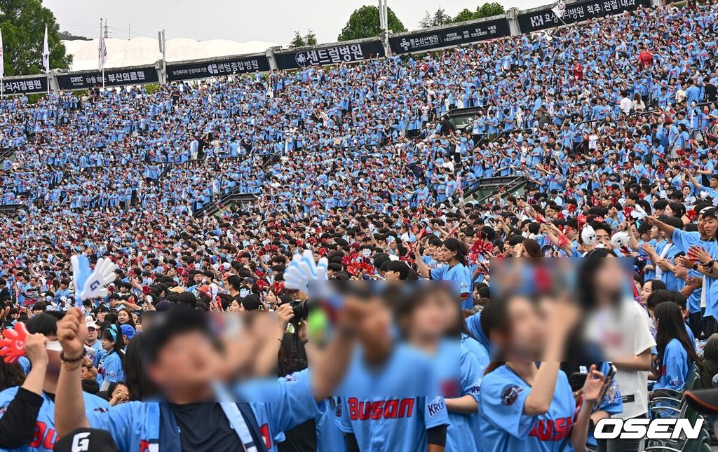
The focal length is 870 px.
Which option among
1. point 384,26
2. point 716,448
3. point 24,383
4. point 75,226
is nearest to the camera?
point 24,383

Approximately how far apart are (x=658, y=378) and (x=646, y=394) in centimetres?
135

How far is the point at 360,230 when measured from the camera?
63.2 feet

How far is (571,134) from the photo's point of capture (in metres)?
22.8

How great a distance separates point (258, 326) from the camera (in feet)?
8.74

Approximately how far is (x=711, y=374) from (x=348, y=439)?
291 cm

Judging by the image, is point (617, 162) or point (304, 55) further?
point (304, 55)

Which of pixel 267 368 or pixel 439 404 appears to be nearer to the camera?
pixel 267 368

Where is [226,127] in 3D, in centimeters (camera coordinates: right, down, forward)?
(-587, -436, 3862)

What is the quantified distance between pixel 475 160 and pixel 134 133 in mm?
22044

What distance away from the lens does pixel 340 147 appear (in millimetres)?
32875

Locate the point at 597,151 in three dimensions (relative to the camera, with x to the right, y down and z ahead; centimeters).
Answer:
(575, -181, 2092)

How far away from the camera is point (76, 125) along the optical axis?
147ft

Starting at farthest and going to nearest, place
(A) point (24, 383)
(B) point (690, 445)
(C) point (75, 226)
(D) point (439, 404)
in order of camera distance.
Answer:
1. (C) point (75, 226)
2. (B) point (690, 445)
3. (D) point (439, 404)
4. (A) point (24, 383)

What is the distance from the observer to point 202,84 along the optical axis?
45.1 metres

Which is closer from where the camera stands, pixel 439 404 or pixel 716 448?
pixel 439 404

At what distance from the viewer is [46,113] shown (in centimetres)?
4678

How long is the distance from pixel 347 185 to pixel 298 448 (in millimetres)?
22994

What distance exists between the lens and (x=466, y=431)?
14.3ft

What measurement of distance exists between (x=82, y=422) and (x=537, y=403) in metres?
1.62

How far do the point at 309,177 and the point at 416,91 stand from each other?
663cm

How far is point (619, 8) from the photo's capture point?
34375 millimetres

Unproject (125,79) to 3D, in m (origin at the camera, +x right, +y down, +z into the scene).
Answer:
(-13.19, -8.29, 49.19)
